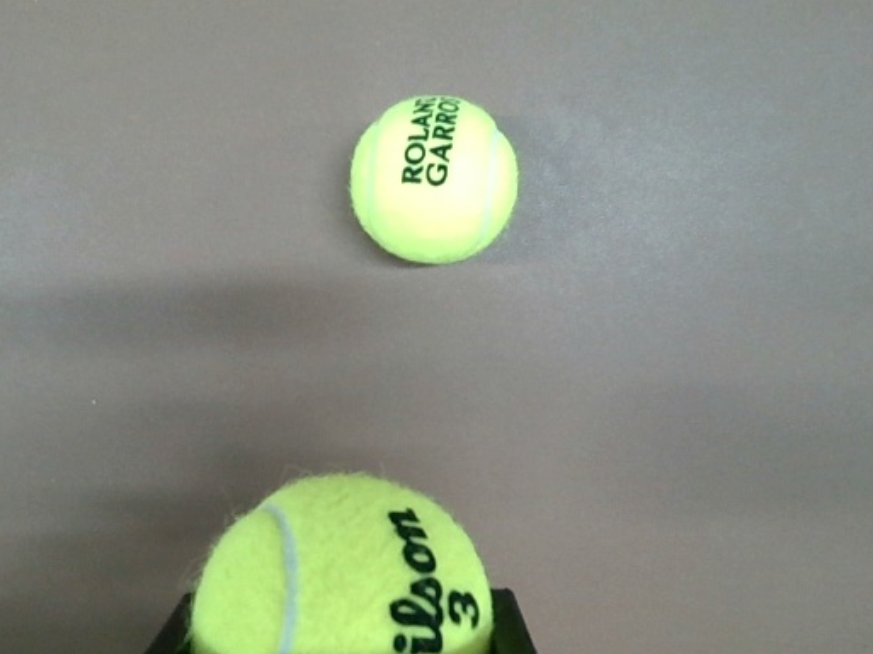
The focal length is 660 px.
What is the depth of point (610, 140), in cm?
29.9
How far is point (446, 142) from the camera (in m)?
0.245
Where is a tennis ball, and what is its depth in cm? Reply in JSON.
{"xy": [341, 646], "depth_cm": 11.3}
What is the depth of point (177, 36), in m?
0.297
